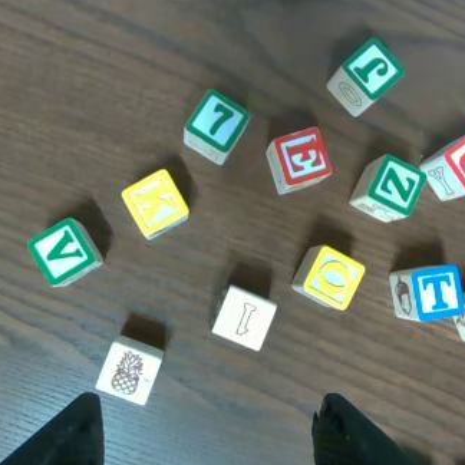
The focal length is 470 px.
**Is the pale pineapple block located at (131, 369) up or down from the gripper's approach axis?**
Move down.

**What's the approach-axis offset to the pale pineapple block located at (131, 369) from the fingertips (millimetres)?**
The pale pineapple block located at (131, 369): 140 mm.

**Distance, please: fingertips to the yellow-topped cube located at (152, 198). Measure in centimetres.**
Something like 19.1 cm.

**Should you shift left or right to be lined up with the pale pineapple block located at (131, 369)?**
I'd say left.

